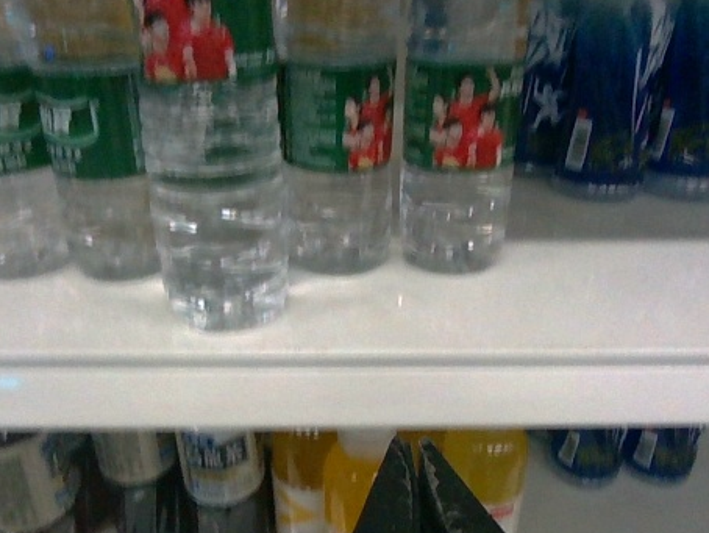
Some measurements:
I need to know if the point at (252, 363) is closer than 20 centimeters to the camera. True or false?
False
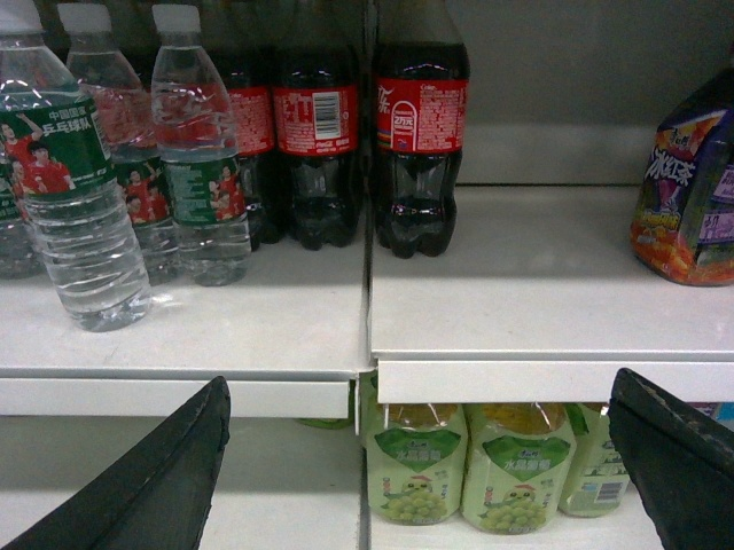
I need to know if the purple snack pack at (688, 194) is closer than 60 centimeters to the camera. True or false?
True
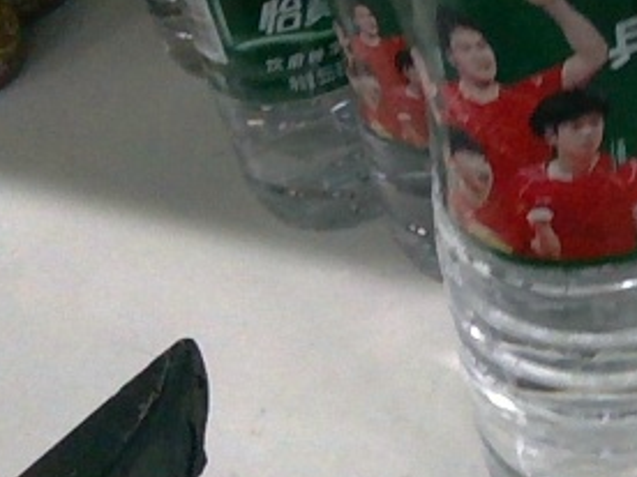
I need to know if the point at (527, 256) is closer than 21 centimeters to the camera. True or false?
True
